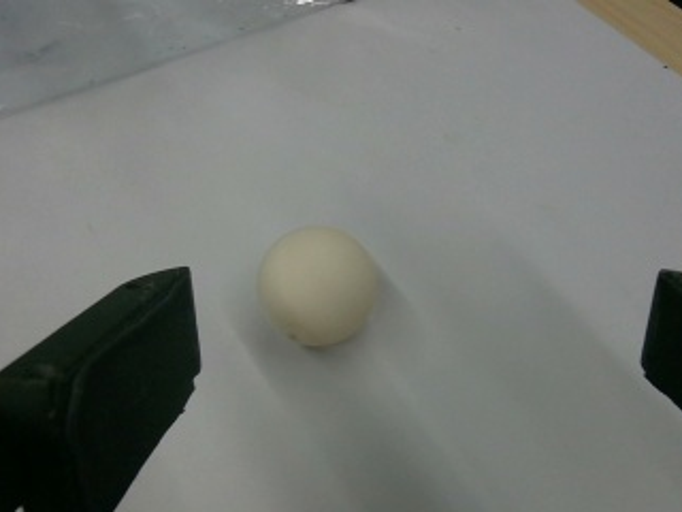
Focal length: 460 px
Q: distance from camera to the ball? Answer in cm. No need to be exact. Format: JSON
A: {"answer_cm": 14}
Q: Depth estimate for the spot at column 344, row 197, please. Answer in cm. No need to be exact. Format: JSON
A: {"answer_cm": 20}
